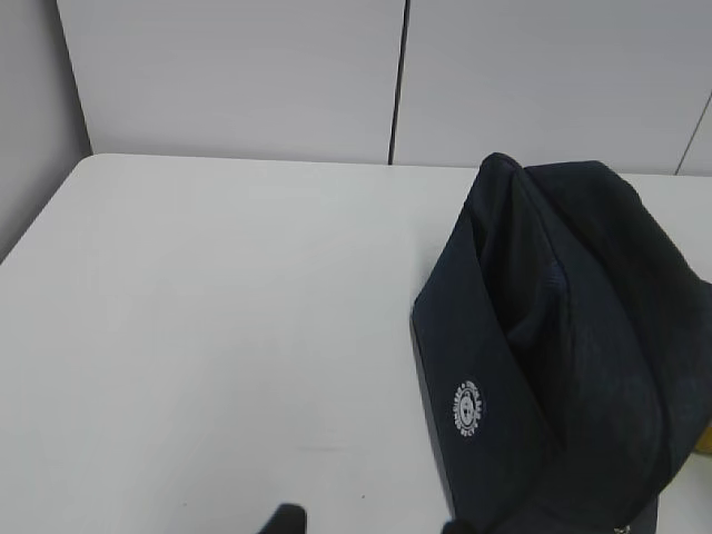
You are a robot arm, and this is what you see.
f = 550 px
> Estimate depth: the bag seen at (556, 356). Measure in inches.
The depth is 13.0 in.
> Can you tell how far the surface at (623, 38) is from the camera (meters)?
Roughly 0.706 m.
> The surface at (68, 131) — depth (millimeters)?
The depth is 763 mm.
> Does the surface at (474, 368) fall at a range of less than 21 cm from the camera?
no
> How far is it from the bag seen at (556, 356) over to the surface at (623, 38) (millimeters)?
Roughly 549 mm.
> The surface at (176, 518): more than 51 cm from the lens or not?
no
